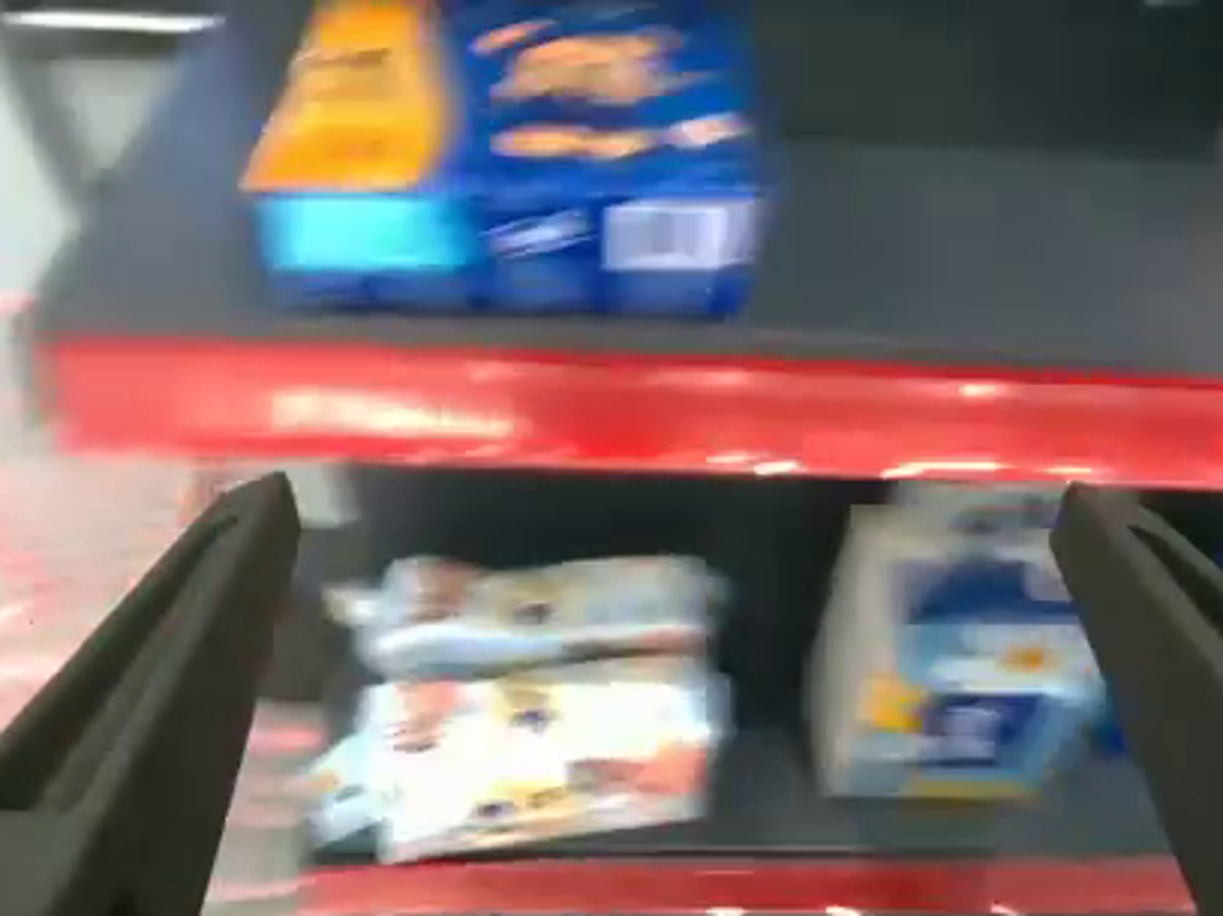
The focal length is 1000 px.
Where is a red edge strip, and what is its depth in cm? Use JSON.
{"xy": [226, 400], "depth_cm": 34.2}
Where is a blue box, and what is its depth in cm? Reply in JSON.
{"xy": [506, 160], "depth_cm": 31.1}
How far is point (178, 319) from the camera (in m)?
0.34
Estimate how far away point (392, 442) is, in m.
0.34
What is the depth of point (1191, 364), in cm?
34.1
